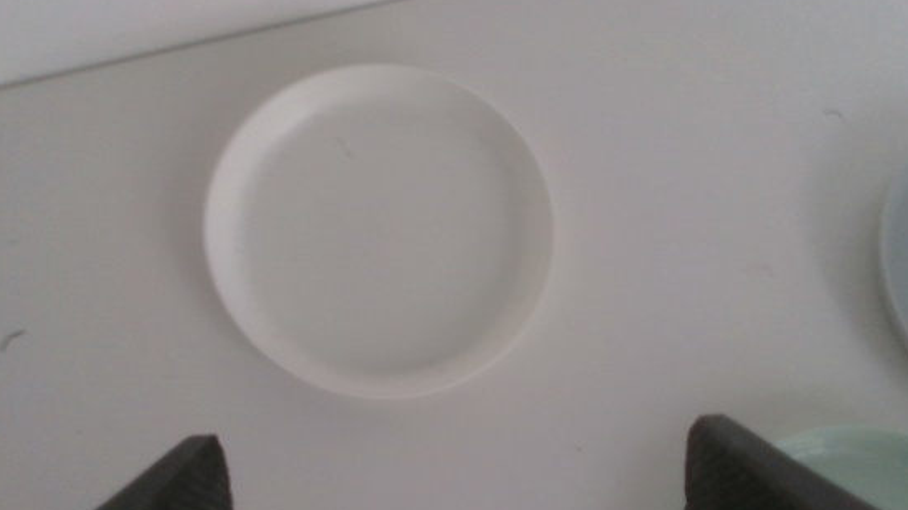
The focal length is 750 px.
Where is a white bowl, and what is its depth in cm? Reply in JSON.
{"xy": [380, 228], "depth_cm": 42.0}
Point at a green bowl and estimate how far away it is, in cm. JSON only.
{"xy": [889, 477], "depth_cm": 37.3}
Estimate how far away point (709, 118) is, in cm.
45.1
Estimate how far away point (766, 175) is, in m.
0.438
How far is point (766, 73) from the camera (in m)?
0.463
